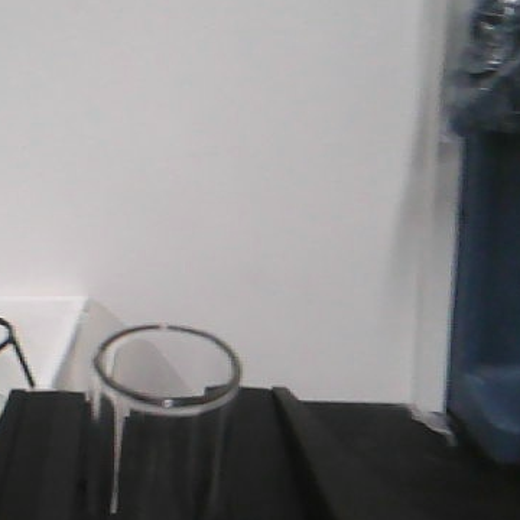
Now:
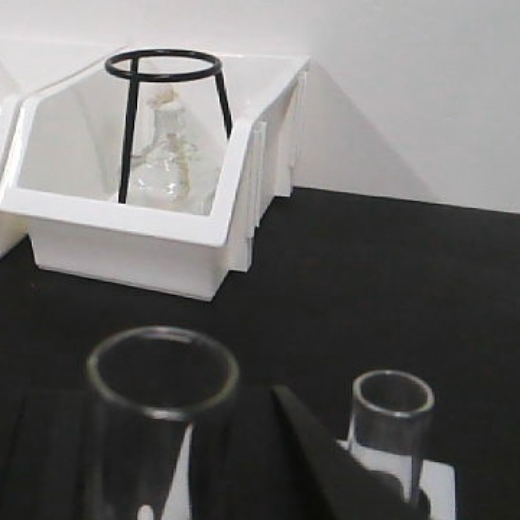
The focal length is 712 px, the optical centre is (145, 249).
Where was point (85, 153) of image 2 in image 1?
out of view
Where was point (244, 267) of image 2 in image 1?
hidden
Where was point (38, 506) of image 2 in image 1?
on the gripper
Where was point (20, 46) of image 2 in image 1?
out of view
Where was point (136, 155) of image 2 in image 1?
out of view
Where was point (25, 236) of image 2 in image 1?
out of view
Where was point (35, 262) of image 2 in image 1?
out of view
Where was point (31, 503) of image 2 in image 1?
on the gripper
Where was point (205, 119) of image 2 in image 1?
[8, 372]
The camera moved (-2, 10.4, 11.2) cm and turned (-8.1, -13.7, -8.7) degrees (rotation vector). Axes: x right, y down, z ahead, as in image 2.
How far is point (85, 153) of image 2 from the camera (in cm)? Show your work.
In image 1: out of view, so can't triangulate
Depth by eye: about 54.3 cm
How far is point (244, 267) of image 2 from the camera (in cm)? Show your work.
In image 1: hidden, so can't triangulate
Depth by eye: about 47.7 cm
